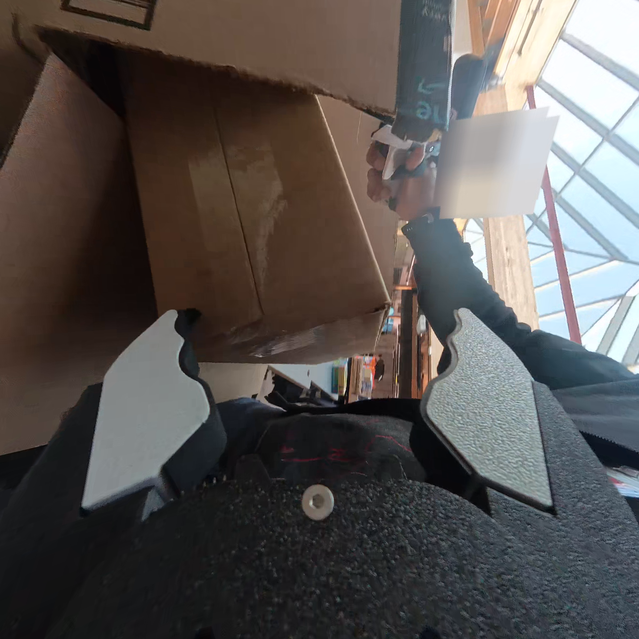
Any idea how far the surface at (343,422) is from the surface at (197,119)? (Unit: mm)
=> I'd say 278 millimetres.
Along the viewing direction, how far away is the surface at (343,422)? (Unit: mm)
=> About 289 millimetres from the camera.
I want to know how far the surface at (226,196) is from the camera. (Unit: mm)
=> 141 millimetres or so.
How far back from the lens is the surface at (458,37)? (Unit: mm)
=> 4351 millimetres from the camera.
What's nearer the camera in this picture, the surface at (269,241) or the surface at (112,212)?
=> The surface at (269,241) is the nearer one.
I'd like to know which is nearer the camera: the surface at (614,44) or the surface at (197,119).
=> Pretty sure it's the surface at (197,119).
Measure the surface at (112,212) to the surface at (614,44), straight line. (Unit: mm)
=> Just about 8051 millimetres.
